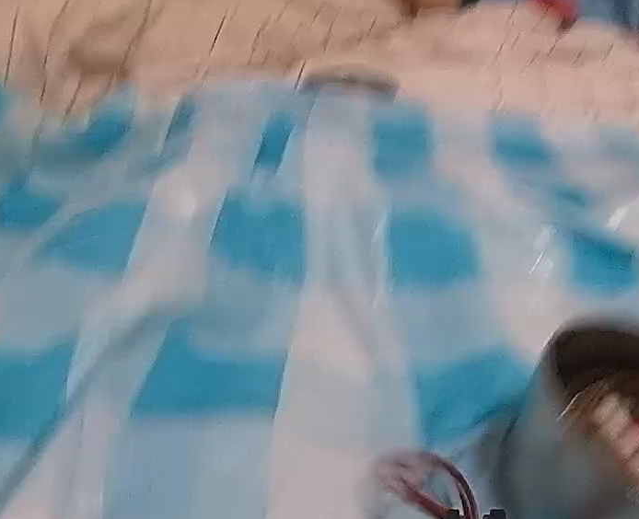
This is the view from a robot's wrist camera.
The spot at pixel <149, 412> is at a depth of 19.8 cm.
Depth-wise, the spot at pixel <458, 200> exceeds the spot at pixel <480, 345> by 8.7 cm.
The estimated depth of the spot at pixel <261, 443> from the camera is 18.3 cm.
The estimated depth of the spot at pixel <192, 373> from the camera is 22.5 cm.
The distance from the camera to the spot at pixel <37, 180> exceeds that to the spot at pixel <445, 322> by 14.8 cm.
